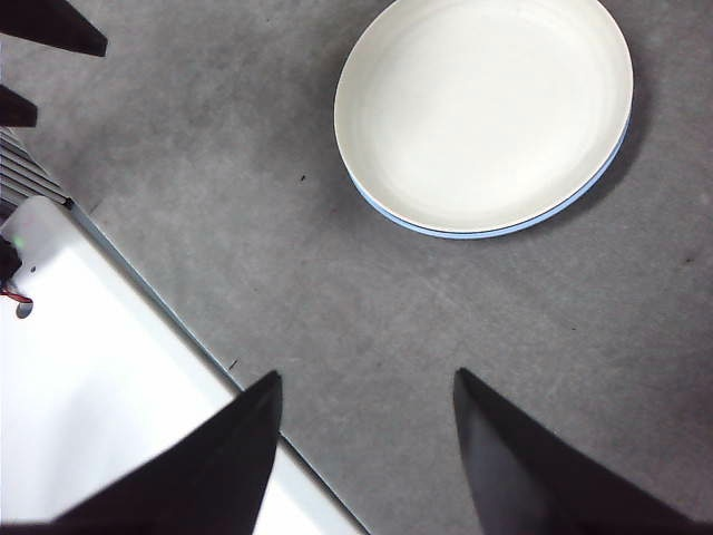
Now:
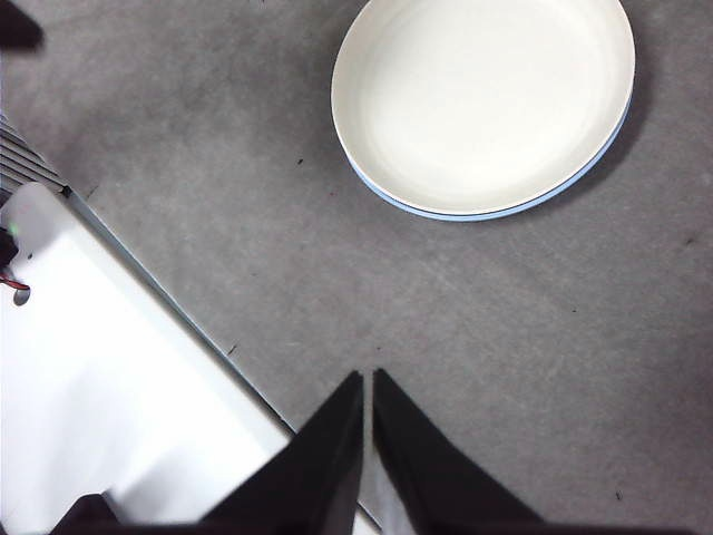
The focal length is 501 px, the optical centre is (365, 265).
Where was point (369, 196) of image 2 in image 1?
[370, 213]
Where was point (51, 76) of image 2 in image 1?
[58, 91]
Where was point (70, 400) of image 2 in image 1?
[70, 414]
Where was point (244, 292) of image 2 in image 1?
[245, 307]
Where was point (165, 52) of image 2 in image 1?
[171, 70]
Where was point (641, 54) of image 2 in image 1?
[639, 75]
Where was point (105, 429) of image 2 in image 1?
[104, 444]
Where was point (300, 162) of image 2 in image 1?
[302, 179]
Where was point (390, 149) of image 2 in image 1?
[391, 167]
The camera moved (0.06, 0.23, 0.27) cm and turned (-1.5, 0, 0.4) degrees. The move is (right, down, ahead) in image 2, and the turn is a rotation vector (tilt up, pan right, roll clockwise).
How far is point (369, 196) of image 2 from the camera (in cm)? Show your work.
Same point in image 1: (370, 213)
Lens distortion: small
Without the rotation = (370, 213) rotated by (1.5, 0, -0.4) degrees = (370, 200)
Shift in y = 200 - 196 = 4 px, too small to triangulate
Depth: about 38.0 cm
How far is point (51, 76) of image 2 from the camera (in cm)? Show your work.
Same point in image 1: (58, 91)
Lens distortion: small
Without the rotation = (58, 91) rotated by (1.5, 0, -0.4) degrees = (54, 78)
Shift in x = 54 - 51 = 3 px, too small to triangulate
Depth: about 53.8 cm
